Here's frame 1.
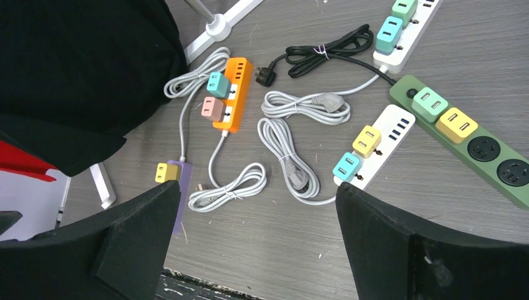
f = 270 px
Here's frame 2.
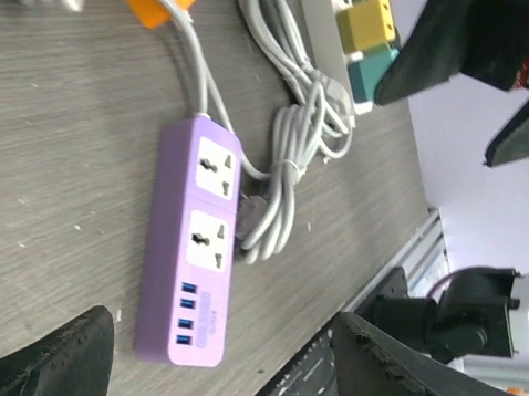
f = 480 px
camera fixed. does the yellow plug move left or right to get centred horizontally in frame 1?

Left.

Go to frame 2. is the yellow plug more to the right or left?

Right.

